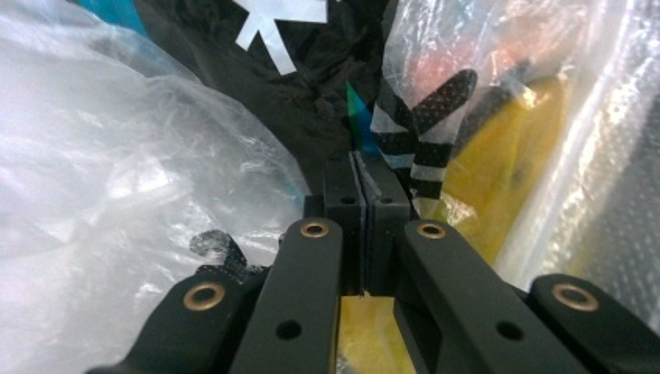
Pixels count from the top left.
Judging by eye, point x=217, y=293 is 0.065 m from the camera.
Judging by eye, point x=280, y=312 is 0.058 m from the camera.
Judging by eye, point x=235, y=331 is 0.061 m from the camera.
Judging by eye, point x=220, y=328 is 0.057 m from the camera.
Judging by eye, point x=224, y=296 is 0.064 m from the camera.
